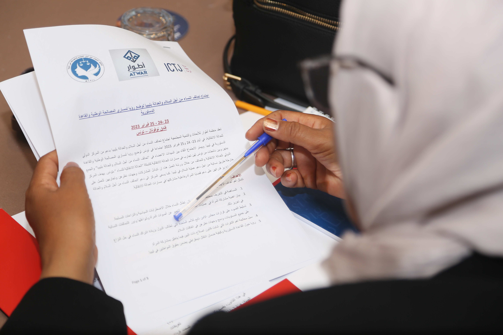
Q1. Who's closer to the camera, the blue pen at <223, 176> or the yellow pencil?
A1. Comparing how far the blue pen at <223, 176> and the yellow pencil are from the camera, the nearer is the blue pen.

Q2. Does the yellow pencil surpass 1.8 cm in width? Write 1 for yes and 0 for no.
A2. 0

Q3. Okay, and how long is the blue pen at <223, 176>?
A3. End to end, the blue pen at <223, 176> spans about 14.2 cm.

